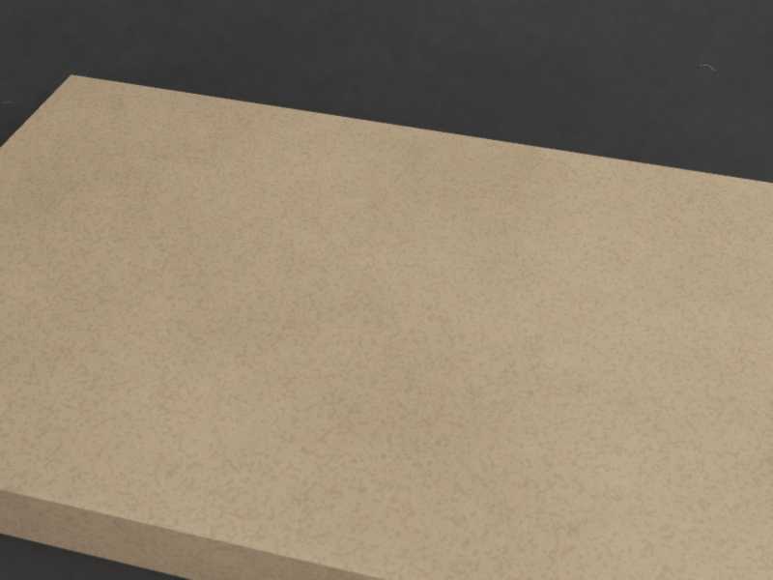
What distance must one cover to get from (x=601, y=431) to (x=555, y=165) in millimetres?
90

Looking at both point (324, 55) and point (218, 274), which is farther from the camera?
point (324, 55)

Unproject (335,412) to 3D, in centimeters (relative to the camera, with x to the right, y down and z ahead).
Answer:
(-1.0, 2.5, 17.5)

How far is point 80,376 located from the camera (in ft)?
0.591

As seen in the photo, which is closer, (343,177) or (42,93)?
(343,177)

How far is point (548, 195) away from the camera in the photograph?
0.228 m

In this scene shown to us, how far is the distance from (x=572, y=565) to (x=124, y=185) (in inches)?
5.83

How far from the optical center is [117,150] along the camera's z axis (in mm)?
238

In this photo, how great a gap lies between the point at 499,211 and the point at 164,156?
0.093 metres

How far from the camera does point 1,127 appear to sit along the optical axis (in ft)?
0.916

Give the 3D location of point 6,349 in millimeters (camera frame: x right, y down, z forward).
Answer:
(-82, 13, 185)

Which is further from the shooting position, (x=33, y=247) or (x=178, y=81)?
(x=178, y=81)

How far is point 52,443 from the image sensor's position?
6.62 inches

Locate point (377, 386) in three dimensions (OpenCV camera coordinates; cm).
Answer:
(-0.2, 2.0, 18.0)

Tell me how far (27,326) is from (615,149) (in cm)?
18.6

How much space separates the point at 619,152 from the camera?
278 millimetres

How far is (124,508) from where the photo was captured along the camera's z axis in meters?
0.158

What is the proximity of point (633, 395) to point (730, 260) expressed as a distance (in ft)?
0.178

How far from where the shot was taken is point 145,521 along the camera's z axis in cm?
15.7

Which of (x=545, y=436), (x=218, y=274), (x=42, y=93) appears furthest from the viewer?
(x=42, y=93)

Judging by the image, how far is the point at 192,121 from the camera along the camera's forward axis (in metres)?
0.249

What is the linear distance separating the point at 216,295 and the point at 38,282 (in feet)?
0.138

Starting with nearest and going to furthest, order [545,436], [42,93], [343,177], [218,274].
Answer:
1. [545,436]
2. [218,274]
3. [343,177]
4. [42,93]
